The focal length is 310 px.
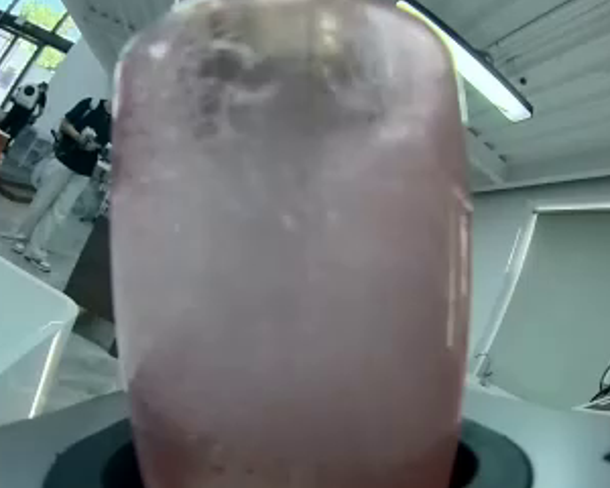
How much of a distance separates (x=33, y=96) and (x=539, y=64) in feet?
20.197

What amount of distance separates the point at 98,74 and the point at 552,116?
688.4 centimetres

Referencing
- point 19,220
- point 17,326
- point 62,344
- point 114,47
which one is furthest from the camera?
point 114,47

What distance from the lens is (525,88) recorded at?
183.4cm

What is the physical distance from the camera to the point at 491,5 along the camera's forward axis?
1.420 metres

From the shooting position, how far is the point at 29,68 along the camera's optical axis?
176.12 inches

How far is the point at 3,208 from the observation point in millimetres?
2595

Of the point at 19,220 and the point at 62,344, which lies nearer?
the point at 62,344

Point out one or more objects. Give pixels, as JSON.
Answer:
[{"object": "bottle", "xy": [291, 377]}]

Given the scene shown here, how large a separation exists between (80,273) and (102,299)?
0.201 metres

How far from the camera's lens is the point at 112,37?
3556mm

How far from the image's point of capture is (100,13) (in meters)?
3.087

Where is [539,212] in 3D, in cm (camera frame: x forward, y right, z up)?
(244.0, 214.6, 26.0)

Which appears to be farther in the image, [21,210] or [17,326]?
[21,210]

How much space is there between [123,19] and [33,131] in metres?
2.706

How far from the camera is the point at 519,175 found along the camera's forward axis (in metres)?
2.694

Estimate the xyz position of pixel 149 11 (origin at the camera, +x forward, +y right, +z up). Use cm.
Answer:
(278.2, -180.4, 272.0)

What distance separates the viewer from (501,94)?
1.642m
